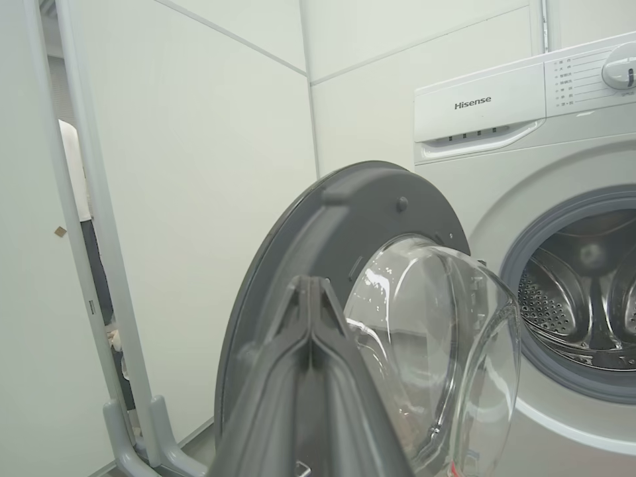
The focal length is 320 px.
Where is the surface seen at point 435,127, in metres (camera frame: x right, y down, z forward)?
(0.207, -0.195, 0.580)

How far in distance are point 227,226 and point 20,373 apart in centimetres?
55.3

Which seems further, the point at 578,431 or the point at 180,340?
the point at 180,340

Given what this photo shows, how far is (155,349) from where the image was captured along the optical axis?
752 mm

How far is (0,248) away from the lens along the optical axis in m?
0.560

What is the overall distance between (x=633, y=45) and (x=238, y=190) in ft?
2.813

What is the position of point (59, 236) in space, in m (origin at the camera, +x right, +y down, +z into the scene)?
(-0.528, -0.005, 0.646)

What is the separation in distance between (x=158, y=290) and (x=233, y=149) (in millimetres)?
445

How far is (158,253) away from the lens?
2.490 feet

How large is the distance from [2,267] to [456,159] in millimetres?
825

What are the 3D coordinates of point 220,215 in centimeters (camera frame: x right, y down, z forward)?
(-27.3, -6.3, 90.9)

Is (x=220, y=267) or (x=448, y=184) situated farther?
(x=220, y=267)

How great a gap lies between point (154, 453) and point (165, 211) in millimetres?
561

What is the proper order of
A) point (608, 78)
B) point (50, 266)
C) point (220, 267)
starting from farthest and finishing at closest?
point (220, 267) → point (50, 266) → point (608, 78)

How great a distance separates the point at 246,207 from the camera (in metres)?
0.991

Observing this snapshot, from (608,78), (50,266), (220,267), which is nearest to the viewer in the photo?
(608,78)

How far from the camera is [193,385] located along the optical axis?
830 mm

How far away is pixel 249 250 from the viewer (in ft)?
3.281

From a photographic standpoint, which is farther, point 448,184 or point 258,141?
point 258,141

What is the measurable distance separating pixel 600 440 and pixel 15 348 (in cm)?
102.9

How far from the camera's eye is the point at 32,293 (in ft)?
1.976

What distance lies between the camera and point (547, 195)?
485mm

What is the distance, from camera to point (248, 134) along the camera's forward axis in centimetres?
99.2
